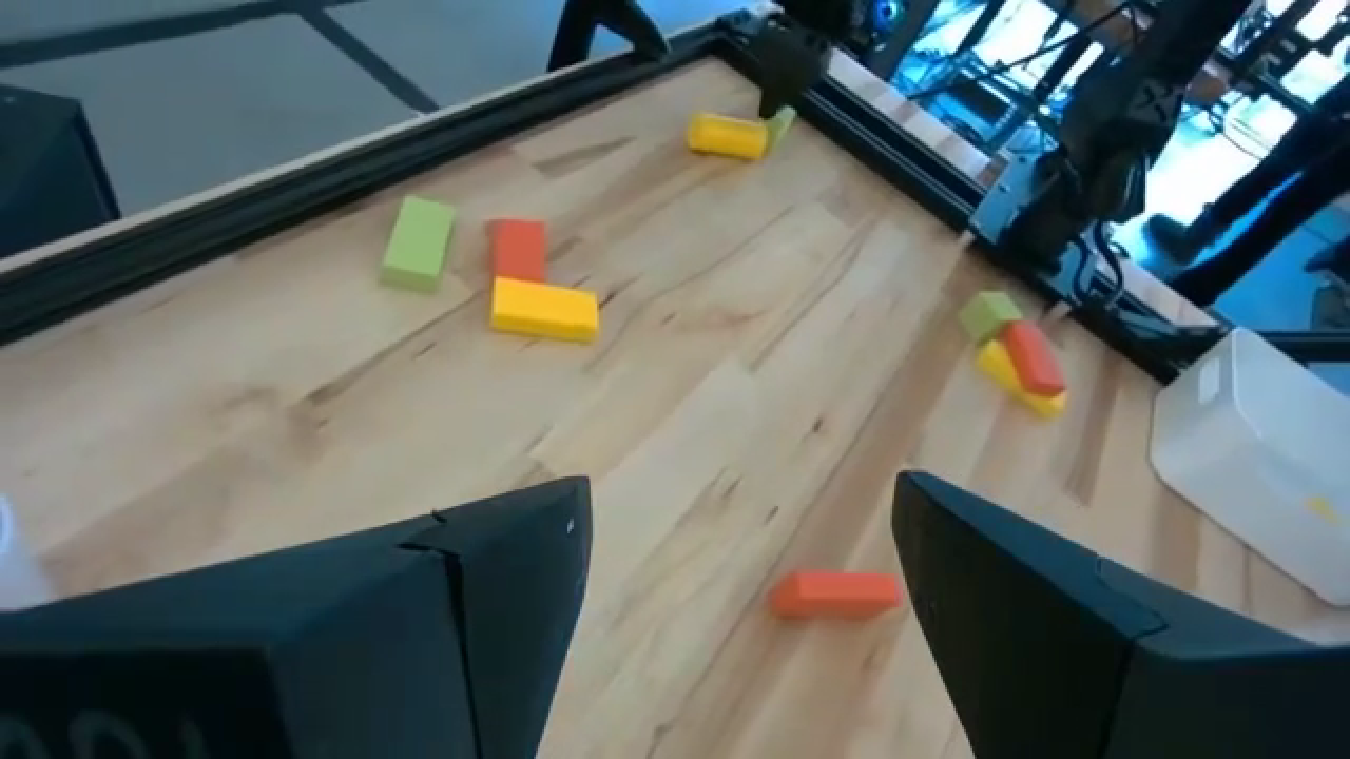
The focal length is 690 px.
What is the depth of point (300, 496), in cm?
30.1
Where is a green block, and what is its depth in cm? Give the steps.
Location: (414, 254)
Opposite edges: (391, 237), (446, 251)
Apparent size = sqrt((446 - 391)**2 + (251 - 237)**2) = 57 px
Physical size ~ 3.1 cm
Distance = focal length * physical size / apparent size = 690 * 3.1 / 57 = 37.5 cm
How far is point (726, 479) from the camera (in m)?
0.39
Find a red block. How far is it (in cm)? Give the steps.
Location: (1024, 338)
Opposite edges: (1016, 320), (1049, 395)
Apparent size = sqrt((1049 - 1016)**2 + (395 - 320)**2) = 82 px
Physical size ~ 6.7 cm
Distance = focal length * physical size / apparent size = 690 * 6.7 / 82 = 56.4 cm
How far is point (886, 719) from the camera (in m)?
0.34
